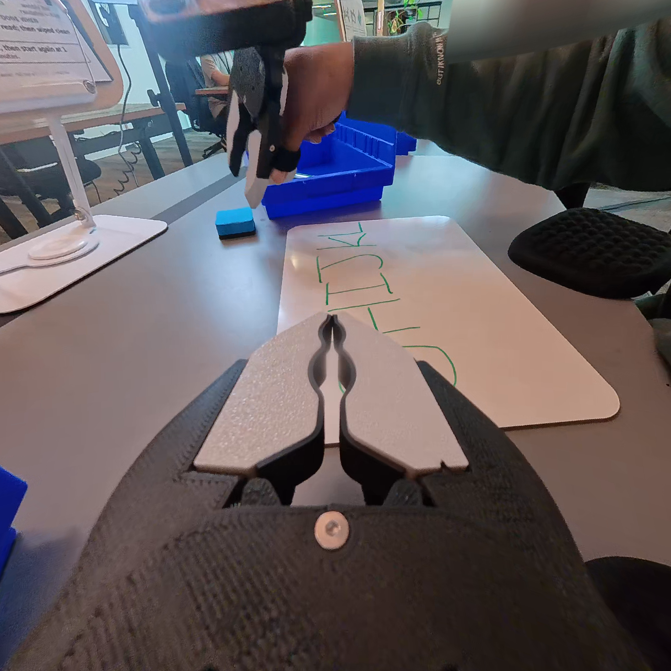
1. Answer this for the image: the point at [191, 253] closer to the camera than the point at [617, 373]? (Y/N)
N
2. Answer this for the image: the point at [80, 218] closer to the camera than the point at [195, 68]? (Y/N)
Y
3. Answer this for the image: the point at [408, 475] closer to the camera than the point at [178, 71]? (Y/N)
Y
4. Let me check the distance from the point at [80, 218] to the point at [408, 475]. Tell me briefly.
549mm
